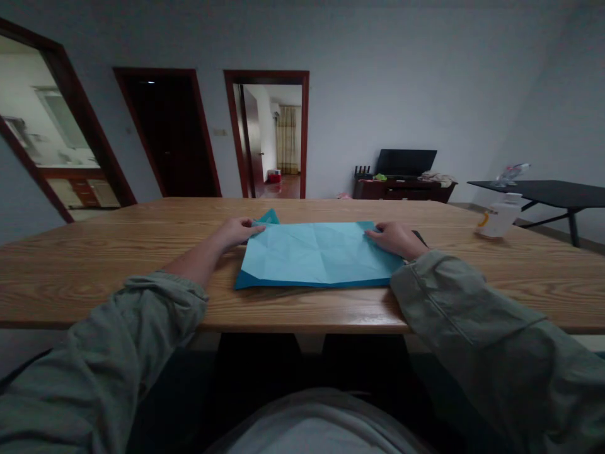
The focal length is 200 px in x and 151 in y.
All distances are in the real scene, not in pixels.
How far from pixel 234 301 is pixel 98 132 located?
2562 millimetres

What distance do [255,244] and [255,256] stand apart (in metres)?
0.045

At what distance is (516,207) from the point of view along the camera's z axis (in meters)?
0.485

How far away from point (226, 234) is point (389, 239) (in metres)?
0.304

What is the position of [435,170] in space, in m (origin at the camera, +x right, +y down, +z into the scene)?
(1.557, -0.881, 2.296)

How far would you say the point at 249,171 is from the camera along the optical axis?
268.3 cm

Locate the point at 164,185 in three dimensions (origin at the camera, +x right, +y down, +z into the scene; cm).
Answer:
(-184.1, -72.7, 259.6)

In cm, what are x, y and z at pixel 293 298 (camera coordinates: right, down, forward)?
(-1.5, 14.7, 30.8)

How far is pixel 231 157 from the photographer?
7.734 feet

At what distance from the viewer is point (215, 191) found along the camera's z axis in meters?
2.609

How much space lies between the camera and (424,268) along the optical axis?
281mm

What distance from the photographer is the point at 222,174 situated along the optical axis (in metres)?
2.489

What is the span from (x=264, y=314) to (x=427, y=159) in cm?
276.4

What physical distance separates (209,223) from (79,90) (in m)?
2.159

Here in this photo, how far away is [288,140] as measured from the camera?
5195 mm

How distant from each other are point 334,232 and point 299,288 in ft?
0.601

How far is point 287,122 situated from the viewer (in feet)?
15.898

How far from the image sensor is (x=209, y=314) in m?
0.279
